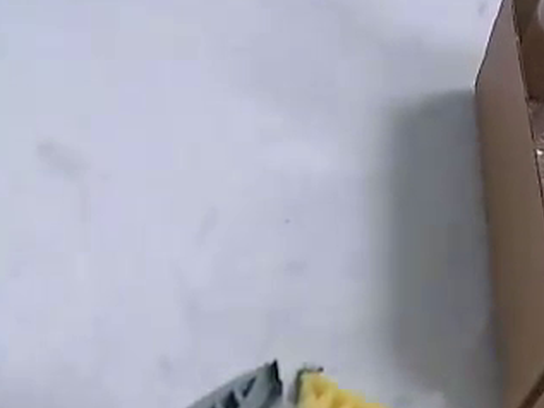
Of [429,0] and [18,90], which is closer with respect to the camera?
[18,90]

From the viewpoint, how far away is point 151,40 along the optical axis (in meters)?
0.352

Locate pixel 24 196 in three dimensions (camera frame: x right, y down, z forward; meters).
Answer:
(-0.087, -0.003, 0.285)

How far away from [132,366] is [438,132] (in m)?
0.161

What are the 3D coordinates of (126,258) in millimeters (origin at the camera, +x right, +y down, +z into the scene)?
(-49, 18, 268)

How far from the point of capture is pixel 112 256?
0.881 feet

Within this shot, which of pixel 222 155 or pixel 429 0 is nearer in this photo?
pixel 222 155

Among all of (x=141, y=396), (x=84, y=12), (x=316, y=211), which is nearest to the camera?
(x=141, y=396)

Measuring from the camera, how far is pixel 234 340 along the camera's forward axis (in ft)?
0.817

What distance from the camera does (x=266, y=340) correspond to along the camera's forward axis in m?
0.250

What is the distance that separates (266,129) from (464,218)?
8.8 cm

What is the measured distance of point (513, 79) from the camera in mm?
278

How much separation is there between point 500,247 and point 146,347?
126 mm

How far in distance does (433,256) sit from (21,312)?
0.140 meters

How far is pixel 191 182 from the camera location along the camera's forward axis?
0.295m

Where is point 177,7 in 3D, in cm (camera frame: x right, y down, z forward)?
(-4.4, -9.2, 37.1)

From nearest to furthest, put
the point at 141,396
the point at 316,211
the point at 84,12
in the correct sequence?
the point at 141,396 < the point at 316,211 < the point at 84,12

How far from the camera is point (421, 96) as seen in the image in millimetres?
339

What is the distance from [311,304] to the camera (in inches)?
10.23

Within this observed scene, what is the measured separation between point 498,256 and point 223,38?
0.537 ft

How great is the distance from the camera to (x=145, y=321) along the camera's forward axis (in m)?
0.251

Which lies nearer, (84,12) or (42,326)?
(42,326)

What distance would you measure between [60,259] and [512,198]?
0.155 m
